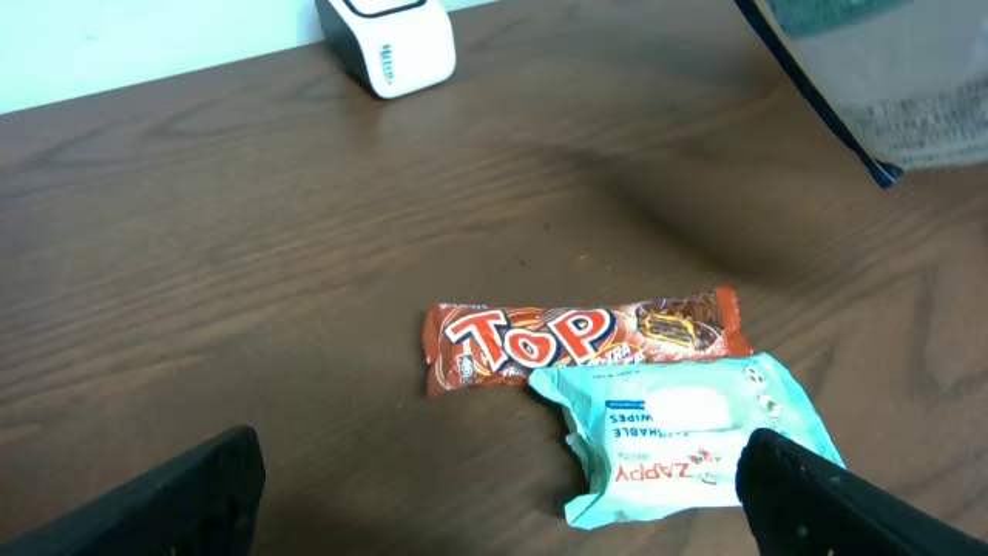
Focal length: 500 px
Query: Is the arm lined up on the red Top chocolate bar at (485,342), give or take 3.9 cm?
Result: no
Query: Align with the green wipes pack at (664,419): left or right?
Result: To center on the green wipes pack at (664,419), the arm must translate right.
Query: What vertical jog, in the gripper frame, puts the fingertips in line with the white barcode scanner at (389,36)?
Result: In the wrist camera image, the vertical offset of the white barcode scanner at (389,36) from the gripper's pointing line is 7.1 cm up.
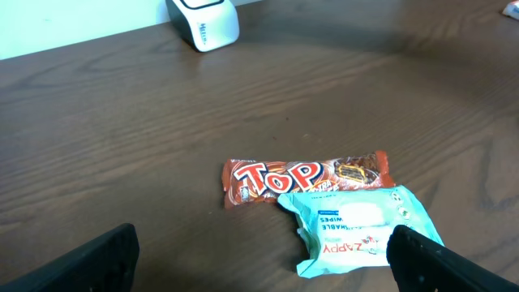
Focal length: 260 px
Query: Is the arm lined up on the red Top chocolate bar at (255,181), give or take 4 cm?
Result: no
Query: Align with the green wipes pack at (349,220): left or right?
Result: To center on the green wipes pack at (349,220), the arm must translate right.
Query: What vertical jog, in the gripper frame, puts the fingertips in line with the white barcode scanner at (204,19)?
Result: In the wrist camera image, the vertical offset of the white barcode scanner at (204,19) from the gripper's pointing line is 7.1 cm up.
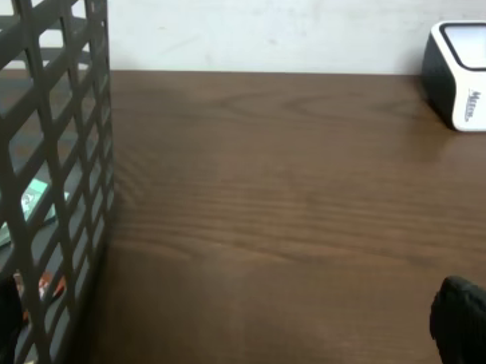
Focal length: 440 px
Query: Align with the white barcode scanner at (481,86): left or right?
Result: To center on the white barcode scanner at (481,86), the arm must translate right.
